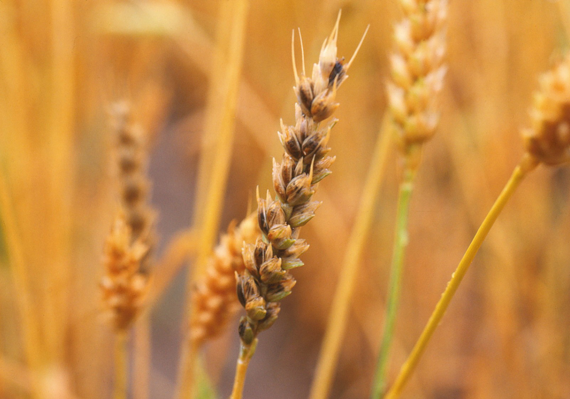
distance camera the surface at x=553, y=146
Around 14.2 cm

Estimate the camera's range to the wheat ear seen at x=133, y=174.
Around 20.5 cm

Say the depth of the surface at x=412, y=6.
Around 16.4 cm

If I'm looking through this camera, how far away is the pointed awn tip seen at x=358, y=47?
Around 12.5 cm

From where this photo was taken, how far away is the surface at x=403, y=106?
Around 17.0 cm

